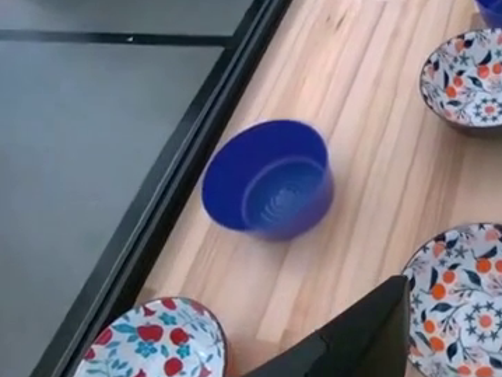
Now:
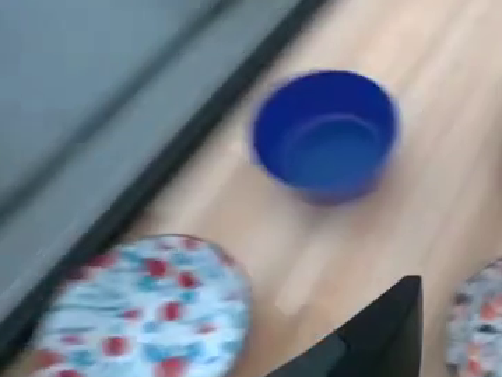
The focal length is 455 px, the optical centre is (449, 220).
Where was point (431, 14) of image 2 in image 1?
[346, 46]
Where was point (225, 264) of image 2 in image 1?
[202, 313]
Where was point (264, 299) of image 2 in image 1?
[248, 334]
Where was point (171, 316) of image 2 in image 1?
[171, 371]
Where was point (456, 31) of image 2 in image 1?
[371, 53]
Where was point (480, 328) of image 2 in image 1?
[435, 307]
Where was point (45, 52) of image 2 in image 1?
[61, 184]
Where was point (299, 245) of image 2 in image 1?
[272, 280]
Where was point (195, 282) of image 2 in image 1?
[184, 337]
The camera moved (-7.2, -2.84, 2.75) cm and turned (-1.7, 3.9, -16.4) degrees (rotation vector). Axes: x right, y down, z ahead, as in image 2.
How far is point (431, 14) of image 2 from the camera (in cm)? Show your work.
Same point in image 1: (346, 46)
Lens distortion: small
With the camera's turn undone = (346, 46) rotated by (1.7, -3.9, 16.4) degrees = (369, 1)
Shift in x = 369 - 431 = -62 px
Pixels from centre = 369 - 449 = -80 px
Depth = (focal length * move right - pixels from centre * move ahead) / shift = (455 * (-7.2) - (-80) * 2.75) / (-62) = (-3276 - (-220)) / (-62) = -3056 / (-62) = 49.3 cm
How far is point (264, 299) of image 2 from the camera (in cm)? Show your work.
Same point in image 1: (248, 334)
Lens distortion: small
With the camera's turn undone = (248, 334) rotated by (1.7, -3.9, 16.4) degrees = (188, 256)
Shift in x = 188 - 264 = -76 px
Pixels from centre = 188 - 449 = -261 px
Depth = (focal length * move right - pixels from centre * move ahead) / shift = (455 * (-7.2) - (-261) * 2.75) / (-76) = (-3276 - (-717.75)) / (-76) = -2558.25 / (-76) = 33.7 cm
